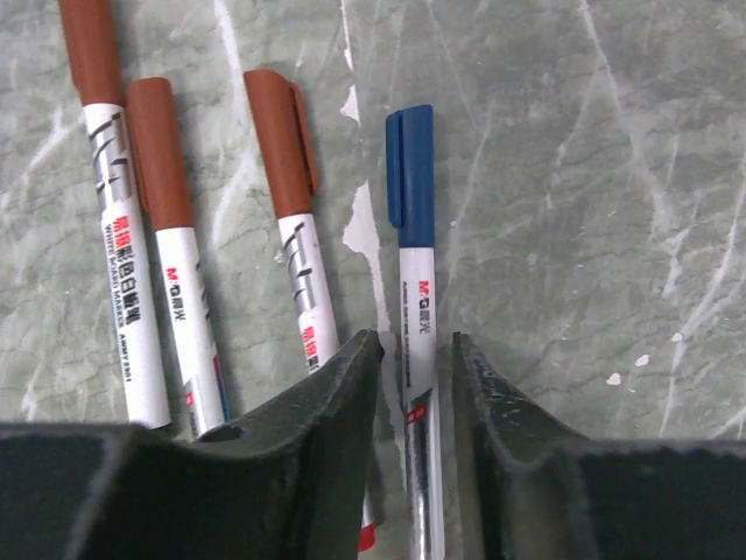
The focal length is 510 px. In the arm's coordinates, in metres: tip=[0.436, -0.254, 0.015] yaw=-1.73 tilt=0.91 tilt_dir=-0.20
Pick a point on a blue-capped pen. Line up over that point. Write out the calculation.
Blue-capped pen: pixel (408, 123)
Going straight down, the gripper lands at: (416, 342)
Offset right in the image ≈ -0.003 m
Offset up in the image ≈ 0.062 m
Image right, in the arm's axes = (cos(yaw), sin(yaw)) = (cos(-1.73), sin(-1.73)) = (-0.159, -0.987)
Image up, in the arm's axes = (-sin(yaw), cos(yaw)) = (0.987, -0.159)
Move = offset right · image right + offset up · image up = -0.003 · (-0.159, -0.987) + 0.062 · (0.987, -0.159) = (0.062, -0.007) m
Target = tip + move = (0.436, -0.254) + (0.062, -0.007) = (0.498, -0.261) m
Length of the move = √(0.062² + (-0.007)²) = 0.062 m
Lined up already (within 0.02 m)? 0.062 ≥ 0.02, so no
